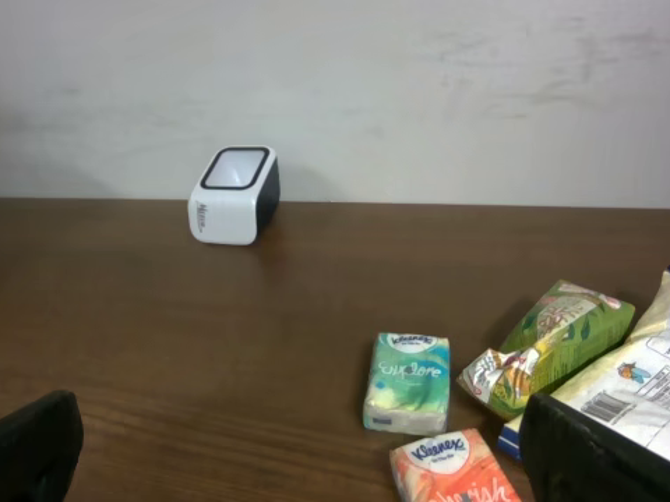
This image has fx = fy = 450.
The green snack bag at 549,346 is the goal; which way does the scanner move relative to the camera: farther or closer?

Closer.

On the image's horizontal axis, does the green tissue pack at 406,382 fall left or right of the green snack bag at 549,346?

Left.

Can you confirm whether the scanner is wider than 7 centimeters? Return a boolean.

True

